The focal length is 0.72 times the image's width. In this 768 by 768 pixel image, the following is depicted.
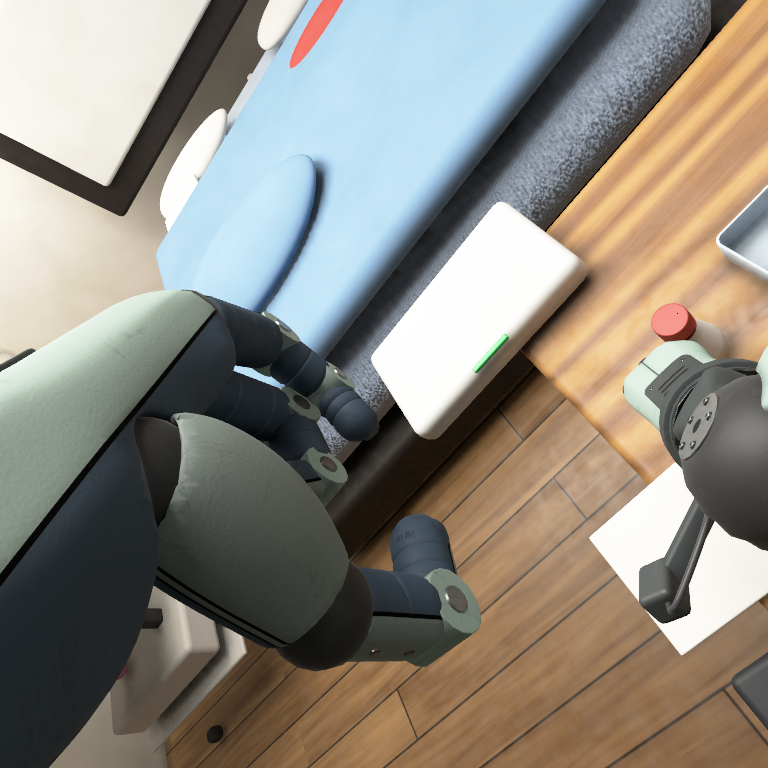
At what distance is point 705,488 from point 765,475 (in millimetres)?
23

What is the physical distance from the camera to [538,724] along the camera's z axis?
52.14 inches

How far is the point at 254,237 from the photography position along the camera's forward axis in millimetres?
1489

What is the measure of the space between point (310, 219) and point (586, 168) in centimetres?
68.9

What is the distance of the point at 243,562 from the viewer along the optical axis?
79 mm

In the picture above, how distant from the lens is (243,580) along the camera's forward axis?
79 mm

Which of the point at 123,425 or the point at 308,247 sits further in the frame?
the point at 308,247

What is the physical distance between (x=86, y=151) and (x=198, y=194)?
2.804 ft

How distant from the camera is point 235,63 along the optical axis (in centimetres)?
294.9

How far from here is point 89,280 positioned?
3.37 meters

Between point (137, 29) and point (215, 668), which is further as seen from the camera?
point (137, 29)

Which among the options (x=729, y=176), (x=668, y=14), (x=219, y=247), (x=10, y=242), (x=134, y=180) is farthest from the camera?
(x=10, y=242)

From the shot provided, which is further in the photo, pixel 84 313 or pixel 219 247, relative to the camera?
pixel 84 313

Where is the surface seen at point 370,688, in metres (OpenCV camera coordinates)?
(-0.041, 0.916, 1.690)

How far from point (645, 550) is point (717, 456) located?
384 millimetres

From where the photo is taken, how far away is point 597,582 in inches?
52.17

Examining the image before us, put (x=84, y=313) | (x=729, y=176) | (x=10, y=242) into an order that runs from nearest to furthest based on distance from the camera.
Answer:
(x=729, y=176) < (x=10, y=242) < (x=84, y=313)

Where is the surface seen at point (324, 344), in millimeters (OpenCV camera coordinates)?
(-143, -95, 1346)

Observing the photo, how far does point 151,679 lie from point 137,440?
6.709 feet

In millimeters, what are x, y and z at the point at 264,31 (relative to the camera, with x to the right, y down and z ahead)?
(-484, -1428, 2275)

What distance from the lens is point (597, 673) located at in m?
1.27

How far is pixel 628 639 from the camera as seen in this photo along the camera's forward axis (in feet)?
4.08

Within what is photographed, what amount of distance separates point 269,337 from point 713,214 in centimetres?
61.3
